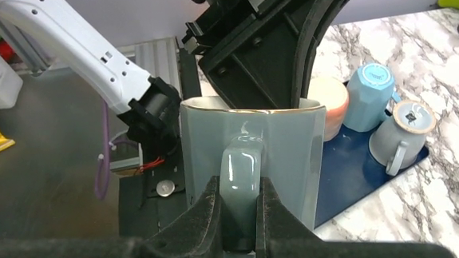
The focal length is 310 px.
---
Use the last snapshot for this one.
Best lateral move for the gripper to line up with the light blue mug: right.
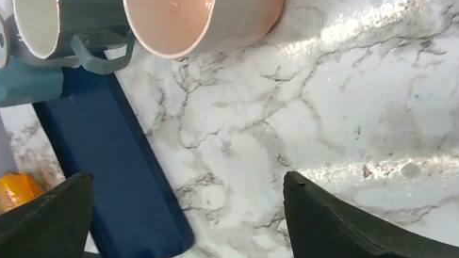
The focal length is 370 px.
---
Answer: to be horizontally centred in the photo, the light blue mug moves right.
